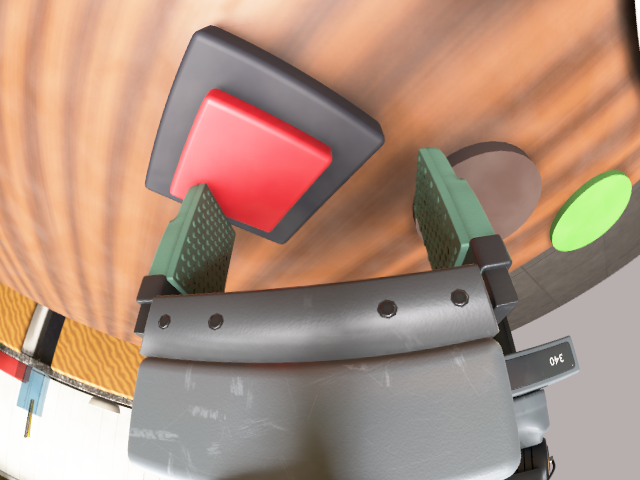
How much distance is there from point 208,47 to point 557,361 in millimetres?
631

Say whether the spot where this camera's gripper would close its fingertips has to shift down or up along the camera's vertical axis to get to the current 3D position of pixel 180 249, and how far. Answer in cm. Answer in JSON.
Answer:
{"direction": "down", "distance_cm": 2.5}

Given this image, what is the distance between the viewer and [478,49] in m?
0.095

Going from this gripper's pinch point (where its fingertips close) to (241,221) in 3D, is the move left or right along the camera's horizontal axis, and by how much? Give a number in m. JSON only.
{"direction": "left", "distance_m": 0.039}

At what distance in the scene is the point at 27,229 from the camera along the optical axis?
189 mm

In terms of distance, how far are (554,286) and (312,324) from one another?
294.0 cm

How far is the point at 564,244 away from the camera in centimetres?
20.2

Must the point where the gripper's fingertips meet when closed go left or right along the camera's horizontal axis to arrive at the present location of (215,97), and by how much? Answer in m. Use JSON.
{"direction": "left", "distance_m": 0.037}

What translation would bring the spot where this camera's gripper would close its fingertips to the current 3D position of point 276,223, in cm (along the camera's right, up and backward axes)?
(-2.1, -1.3, -1.8)

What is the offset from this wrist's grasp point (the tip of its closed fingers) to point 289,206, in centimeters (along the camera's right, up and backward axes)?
(-1.3, -0.5, -0.8)

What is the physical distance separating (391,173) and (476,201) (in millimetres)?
77

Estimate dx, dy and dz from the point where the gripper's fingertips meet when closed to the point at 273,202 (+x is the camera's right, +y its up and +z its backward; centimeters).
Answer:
(-2.0, -0.3, -0.5)

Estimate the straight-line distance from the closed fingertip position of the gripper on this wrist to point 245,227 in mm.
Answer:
56

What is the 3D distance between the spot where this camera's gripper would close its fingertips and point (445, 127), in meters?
0.079

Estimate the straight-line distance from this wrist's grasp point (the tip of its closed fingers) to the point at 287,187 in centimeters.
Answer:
1.3

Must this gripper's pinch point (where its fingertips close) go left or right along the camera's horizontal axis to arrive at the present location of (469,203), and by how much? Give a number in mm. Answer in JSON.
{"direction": "right", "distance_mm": 53}

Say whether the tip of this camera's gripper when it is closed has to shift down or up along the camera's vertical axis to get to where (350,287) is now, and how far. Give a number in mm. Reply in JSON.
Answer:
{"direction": "down", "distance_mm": 33}

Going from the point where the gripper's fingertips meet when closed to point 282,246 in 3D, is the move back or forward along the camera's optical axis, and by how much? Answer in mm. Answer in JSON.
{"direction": "forward", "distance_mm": 81}

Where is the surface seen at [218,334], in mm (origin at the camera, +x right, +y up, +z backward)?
(-26, -24, -65)

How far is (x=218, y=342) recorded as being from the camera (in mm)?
64
